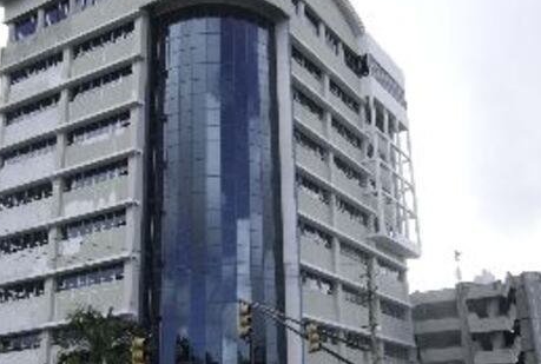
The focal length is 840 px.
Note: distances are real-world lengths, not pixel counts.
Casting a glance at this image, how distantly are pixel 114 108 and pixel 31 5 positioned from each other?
18128 millimetres

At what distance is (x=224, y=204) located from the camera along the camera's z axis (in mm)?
61510

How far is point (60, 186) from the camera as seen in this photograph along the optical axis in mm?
68357

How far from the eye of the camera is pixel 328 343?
228 ft

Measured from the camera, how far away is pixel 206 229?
200 feet

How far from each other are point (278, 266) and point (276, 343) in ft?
19.9

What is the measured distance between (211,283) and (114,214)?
10839 mm

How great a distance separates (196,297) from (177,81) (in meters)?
17.6

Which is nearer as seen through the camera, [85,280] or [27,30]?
[85,280]

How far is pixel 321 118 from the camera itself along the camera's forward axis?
77.8 m

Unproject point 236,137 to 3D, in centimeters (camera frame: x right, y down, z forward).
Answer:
(-260, -338, 6397)

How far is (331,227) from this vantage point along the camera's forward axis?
7254 centimetres

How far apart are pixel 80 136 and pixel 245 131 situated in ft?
49.2

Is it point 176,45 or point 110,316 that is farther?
point 176,45

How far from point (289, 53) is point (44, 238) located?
2544cm

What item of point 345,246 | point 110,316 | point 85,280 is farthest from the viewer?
point 345,246

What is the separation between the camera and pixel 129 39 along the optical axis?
69.0 m

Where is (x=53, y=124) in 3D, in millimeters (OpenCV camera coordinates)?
(-18464, -4914, 71454)

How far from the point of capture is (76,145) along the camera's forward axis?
228ft

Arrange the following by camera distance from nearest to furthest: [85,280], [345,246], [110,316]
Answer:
[110,316] → [85,280] → [345,246]

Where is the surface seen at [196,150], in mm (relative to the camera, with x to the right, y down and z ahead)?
(-5574, -2377, 63139)

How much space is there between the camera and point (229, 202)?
61.7m

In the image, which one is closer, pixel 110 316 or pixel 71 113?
pixel 110 316
